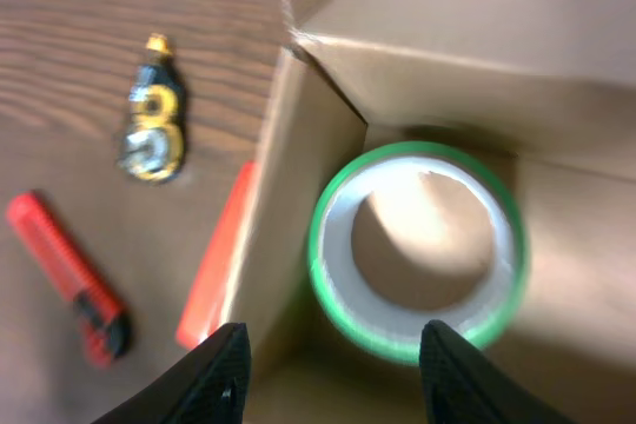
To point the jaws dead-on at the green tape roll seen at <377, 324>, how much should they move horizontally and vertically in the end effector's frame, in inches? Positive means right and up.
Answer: [0.7, -1.7]
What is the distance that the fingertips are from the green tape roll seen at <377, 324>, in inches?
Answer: 3.0
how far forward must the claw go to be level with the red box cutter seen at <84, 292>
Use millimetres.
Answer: 141
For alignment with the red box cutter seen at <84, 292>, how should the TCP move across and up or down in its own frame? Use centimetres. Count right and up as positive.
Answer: [-17.2, -8.9]
